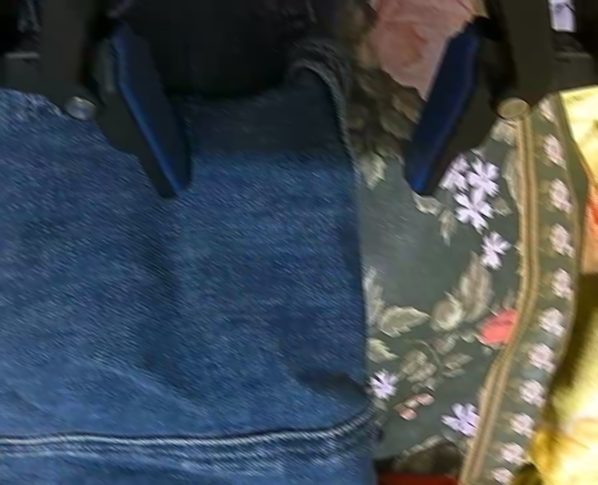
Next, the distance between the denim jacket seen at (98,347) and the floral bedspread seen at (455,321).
0.122 metres
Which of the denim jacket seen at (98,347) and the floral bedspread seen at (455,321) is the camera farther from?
the floral bedspread
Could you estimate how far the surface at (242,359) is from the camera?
0.112 metres
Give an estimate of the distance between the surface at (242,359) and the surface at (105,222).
0.054 metres
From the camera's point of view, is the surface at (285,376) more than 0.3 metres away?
nope
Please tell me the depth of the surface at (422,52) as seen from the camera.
0.124 metres
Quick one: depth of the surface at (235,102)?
0.100 metres
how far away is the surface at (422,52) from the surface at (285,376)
0.115 metres
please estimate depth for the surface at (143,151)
0.086 metres
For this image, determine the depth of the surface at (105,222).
0.097 metres
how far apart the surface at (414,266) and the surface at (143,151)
0.092 metres
